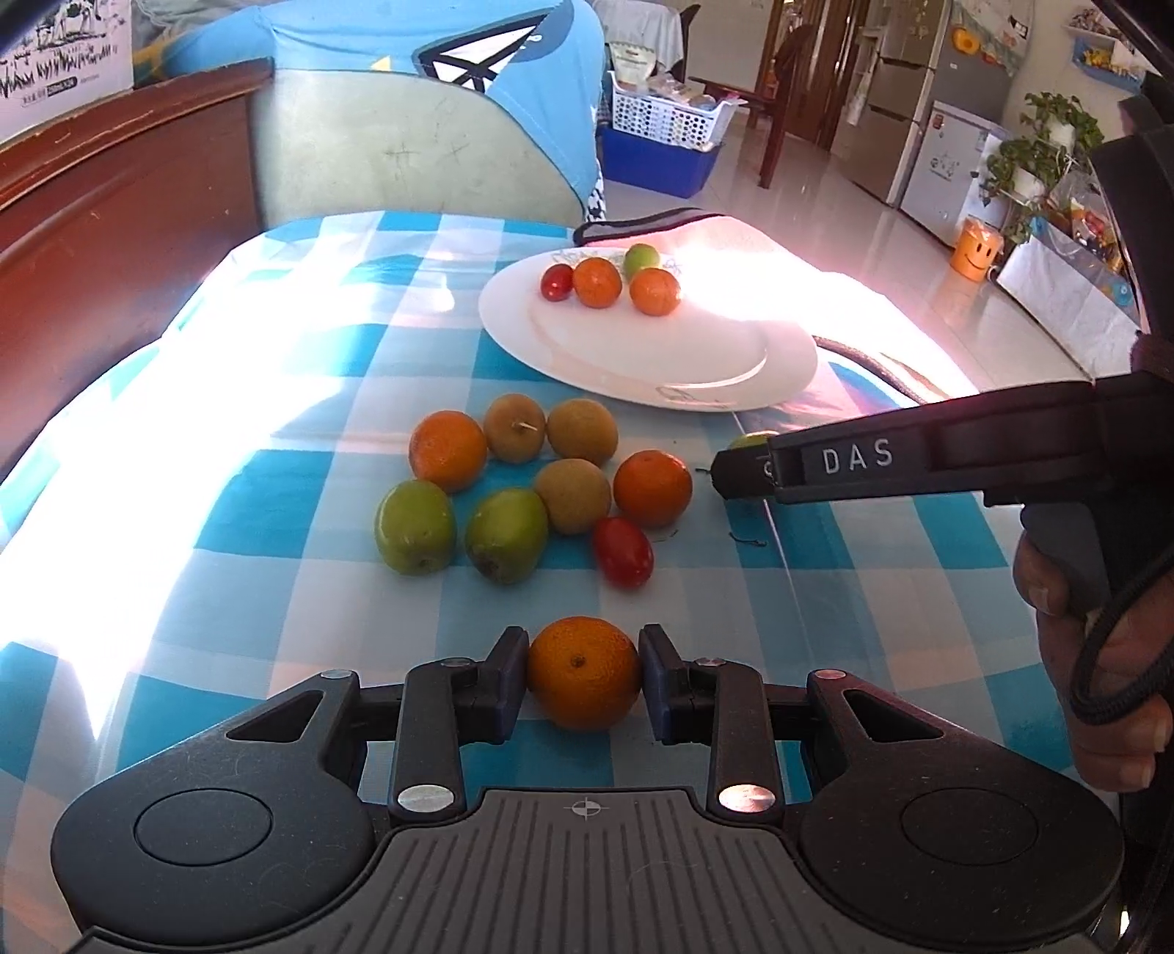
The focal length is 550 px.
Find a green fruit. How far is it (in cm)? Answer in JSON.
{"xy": [413, 518], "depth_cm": 17.8}
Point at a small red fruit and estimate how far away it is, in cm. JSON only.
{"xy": [556, 286], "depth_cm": 32.0}
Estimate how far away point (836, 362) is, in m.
0.340
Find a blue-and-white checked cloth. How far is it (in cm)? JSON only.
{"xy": [193, 561], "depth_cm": 17.8}
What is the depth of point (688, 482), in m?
0.212
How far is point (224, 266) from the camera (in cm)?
35.3
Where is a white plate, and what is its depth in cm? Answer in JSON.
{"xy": [731, 349], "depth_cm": 31.3}
